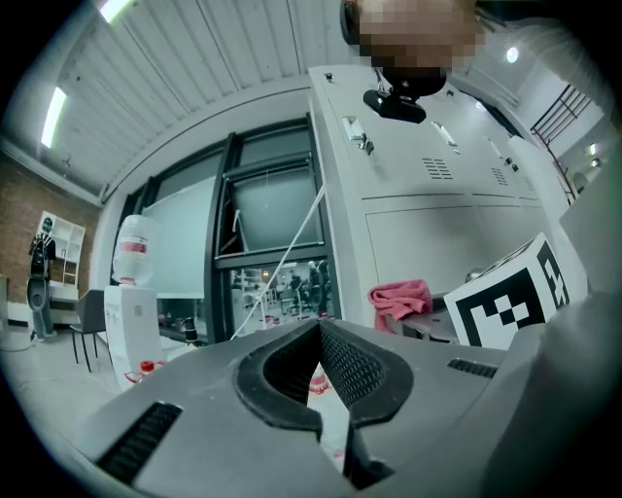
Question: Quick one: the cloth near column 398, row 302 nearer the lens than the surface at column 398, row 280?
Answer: Yes.

